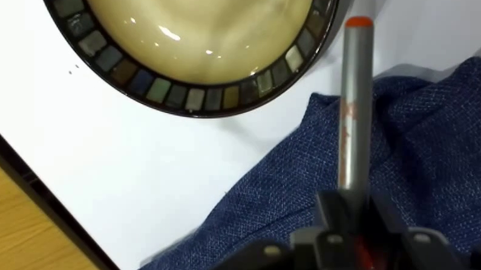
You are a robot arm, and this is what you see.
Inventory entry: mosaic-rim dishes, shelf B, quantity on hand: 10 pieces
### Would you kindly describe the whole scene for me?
A white surface with a dark edge fills much of the view, with a round cream dish bordered by small coloured tiles at the top and a dark blue cloth on the right. A silver-grey stick with an orange-red end rises from the dark gripper at the bottom. A patch of yellowish-brown, wood-like surface shows in the lower left corner.

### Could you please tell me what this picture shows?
It shows a cream-coloured dish with a tiled rim, a dark blue cloth and a slim silver-grey stick with an orange-red end, over a white surface.

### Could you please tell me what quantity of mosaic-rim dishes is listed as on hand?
The listed quantity on hand is 10 pieces.

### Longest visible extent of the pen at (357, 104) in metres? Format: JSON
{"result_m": 0.07}

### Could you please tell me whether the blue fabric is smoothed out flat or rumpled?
The blue fabric is rumpled.

